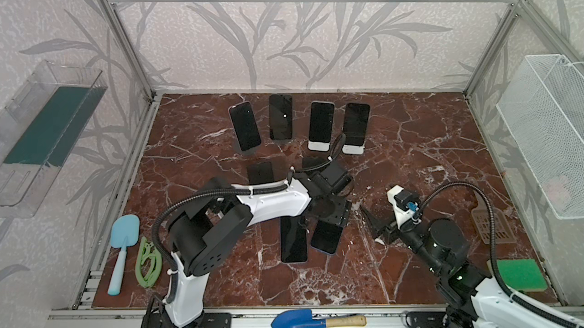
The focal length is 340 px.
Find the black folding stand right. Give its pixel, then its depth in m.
(320, 162), 0.759 m
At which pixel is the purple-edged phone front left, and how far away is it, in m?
(294, 247), 0.872 m
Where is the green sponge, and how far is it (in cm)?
(521, 274), 82.2 cm
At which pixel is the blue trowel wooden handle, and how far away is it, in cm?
(300, 325), 76.3 cm
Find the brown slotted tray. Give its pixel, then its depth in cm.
(504, 234), 89.9 cm
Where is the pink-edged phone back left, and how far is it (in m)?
(247, 132), 1.021 m
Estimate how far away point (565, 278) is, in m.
0.856
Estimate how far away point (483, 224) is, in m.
0.924
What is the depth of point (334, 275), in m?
0.839
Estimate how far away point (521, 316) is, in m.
0.533
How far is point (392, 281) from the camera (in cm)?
82.9
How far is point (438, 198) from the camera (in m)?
0.973
